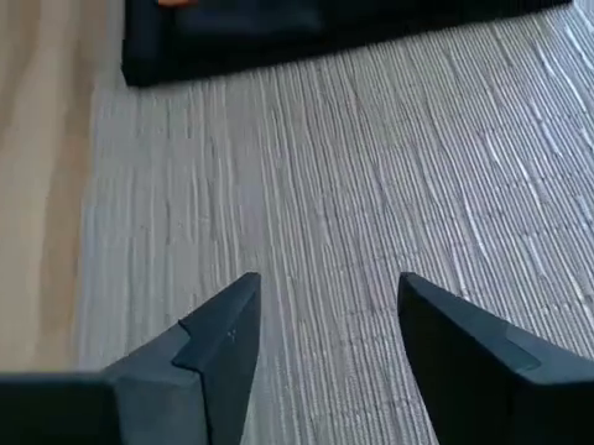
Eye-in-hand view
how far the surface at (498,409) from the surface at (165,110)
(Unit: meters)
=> Just about 0.202 m.
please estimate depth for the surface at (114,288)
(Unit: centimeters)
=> Estimated at 17.2 cm.
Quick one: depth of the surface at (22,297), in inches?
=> Somewhere near 6.9 in.
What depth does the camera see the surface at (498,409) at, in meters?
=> Estimated at 0.063 m.
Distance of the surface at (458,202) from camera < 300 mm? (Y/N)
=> Y
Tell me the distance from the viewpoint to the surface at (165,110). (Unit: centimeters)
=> Maybe 21.2 cm.
